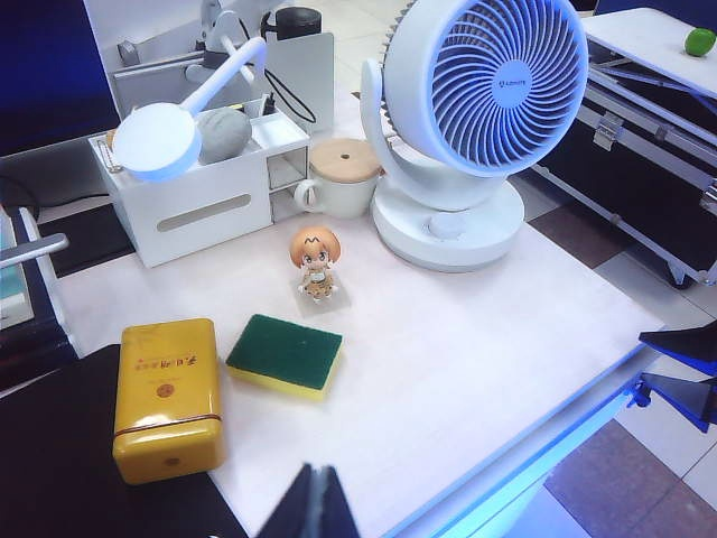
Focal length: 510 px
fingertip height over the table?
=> 37.0 centimetres
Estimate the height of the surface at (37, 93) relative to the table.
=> 22.7 centimetres
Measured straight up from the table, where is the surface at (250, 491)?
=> 0.0 centimetres
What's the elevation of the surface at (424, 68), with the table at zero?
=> 26.2 centimetres
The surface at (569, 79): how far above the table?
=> 24.2 centimetres
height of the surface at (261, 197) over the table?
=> 5.2 centimetres
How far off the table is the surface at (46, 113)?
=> 20.8 centimetres
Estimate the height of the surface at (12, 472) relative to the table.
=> 0.0 centimetres
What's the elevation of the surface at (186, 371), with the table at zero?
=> 6.3 centimetres
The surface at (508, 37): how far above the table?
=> 28.4 centimetres
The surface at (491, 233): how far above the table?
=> 5.0 centimetres
